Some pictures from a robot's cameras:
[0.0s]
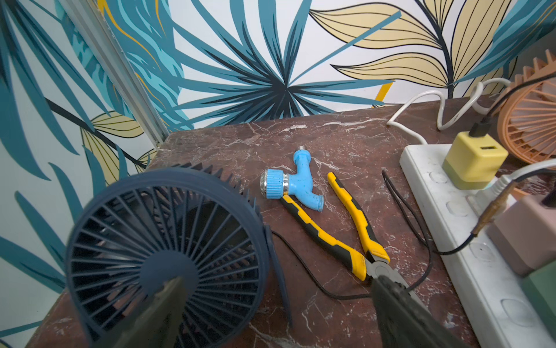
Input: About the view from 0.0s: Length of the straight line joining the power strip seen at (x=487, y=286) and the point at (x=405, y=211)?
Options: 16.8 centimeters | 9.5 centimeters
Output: 9.5 centimeters
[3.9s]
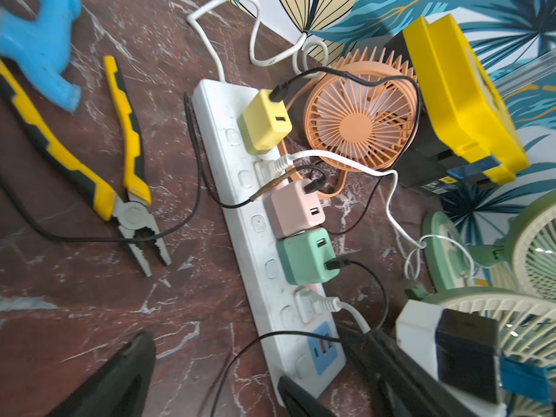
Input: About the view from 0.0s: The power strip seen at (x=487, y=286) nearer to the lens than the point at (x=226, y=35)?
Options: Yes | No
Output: Yes
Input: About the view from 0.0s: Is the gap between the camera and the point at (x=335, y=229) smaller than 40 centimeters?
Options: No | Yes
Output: Yes
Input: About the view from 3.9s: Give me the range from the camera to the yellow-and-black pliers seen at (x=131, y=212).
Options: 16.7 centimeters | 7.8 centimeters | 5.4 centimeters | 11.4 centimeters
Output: 16.7 centimeters
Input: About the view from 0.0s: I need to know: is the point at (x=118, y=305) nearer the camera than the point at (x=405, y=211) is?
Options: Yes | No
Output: Yes
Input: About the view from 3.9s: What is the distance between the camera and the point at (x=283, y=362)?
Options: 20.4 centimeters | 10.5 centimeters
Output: 20.4 centimeters
